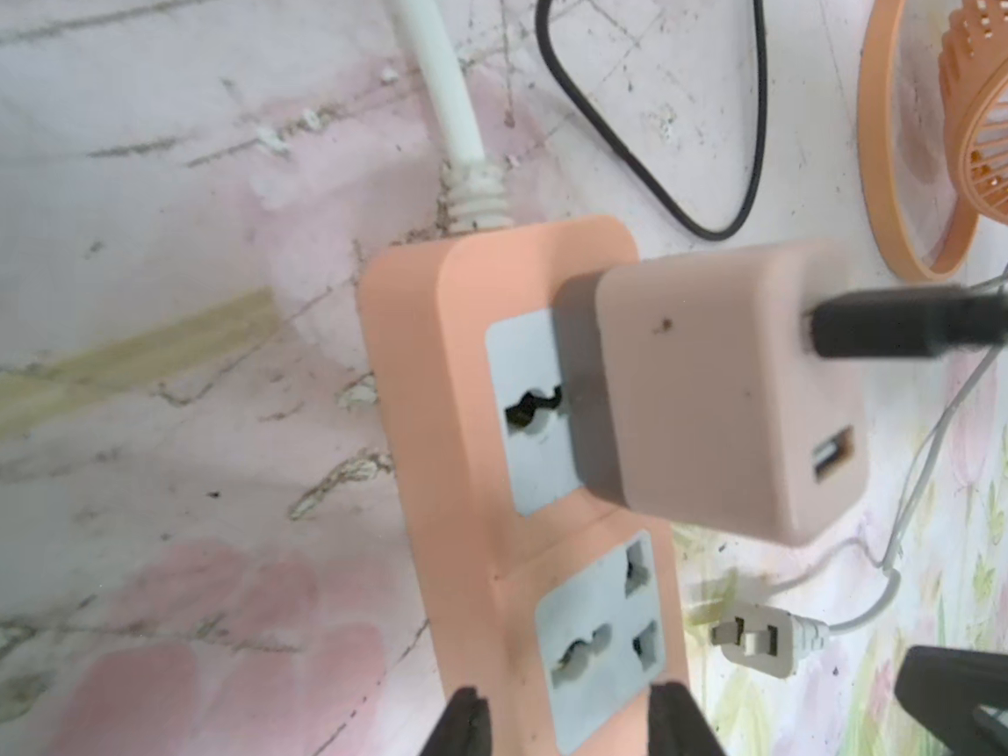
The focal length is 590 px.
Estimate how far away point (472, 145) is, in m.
0.124
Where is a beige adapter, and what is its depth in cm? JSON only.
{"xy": [718, 421], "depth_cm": 8.3}
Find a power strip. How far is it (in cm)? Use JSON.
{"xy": [543, 567], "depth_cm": 11.1}
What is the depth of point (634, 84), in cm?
16.2
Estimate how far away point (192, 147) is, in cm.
9.6
